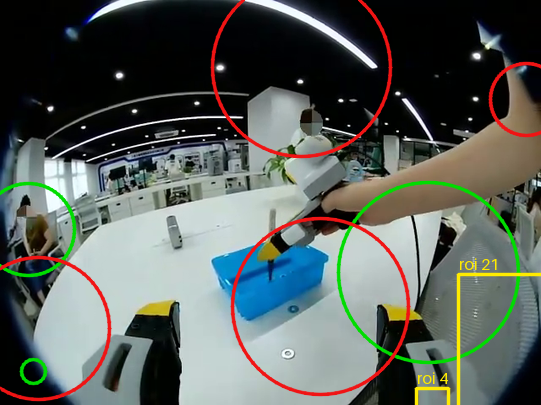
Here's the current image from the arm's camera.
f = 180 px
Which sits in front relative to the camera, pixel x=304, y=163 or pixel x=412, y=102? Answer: Between pixel x=412, y=102 and pixel x=304, y=163, the nearer to the camera turns out to be pixel x=304, y=163.
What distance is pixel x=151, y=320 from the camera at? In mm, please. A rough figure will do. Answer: From the viewpoint of this photo, pixel x=151, y=320 is 61 millimeters away.
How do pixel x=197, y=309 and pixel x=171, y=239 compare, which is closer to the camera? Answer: Measured from the camera, the closer of pixel x=197, y=309 and pixel x=171, y=239 is pixel x=197, y=309.
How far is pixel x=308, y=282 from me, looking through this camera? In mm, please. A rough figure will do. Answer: The image puts pixel x=308, y=282 at a depth of 280 millimeters.
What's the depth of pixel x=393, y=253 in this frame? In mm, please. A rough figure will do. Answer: The depth of pixel x=393, y=253 is 367 millimeters.
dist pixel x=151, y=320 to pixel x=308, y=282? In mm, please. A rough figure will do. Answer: Pixel x=308, y=282 lies at a distance from pixel x=151, y=320 of about 251 millimeters.
